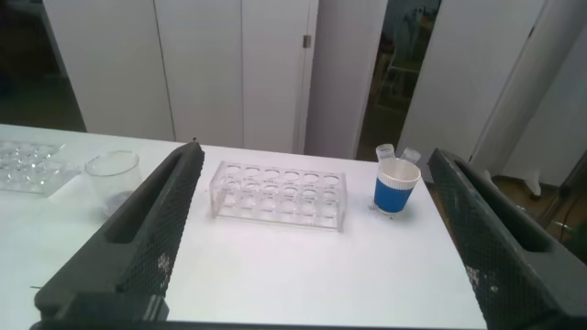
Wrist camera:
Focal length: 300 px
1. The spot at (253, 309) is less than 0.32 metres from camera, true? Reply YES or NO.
NO
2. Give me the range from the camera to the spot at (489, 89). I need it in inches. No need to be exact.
Approximately 57 inches.
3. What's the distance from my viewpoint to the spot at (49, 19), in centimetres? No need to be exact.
Roughly 114 centimetres.
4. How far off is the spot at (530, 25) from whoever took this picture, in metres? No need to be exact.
Its depth is about 1.27 metres.
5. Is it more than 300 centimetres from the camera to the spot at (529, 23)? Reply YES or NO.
NO
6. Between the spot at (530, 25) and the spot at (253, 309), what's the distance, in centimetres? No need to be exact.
About 160 centimetres apart.
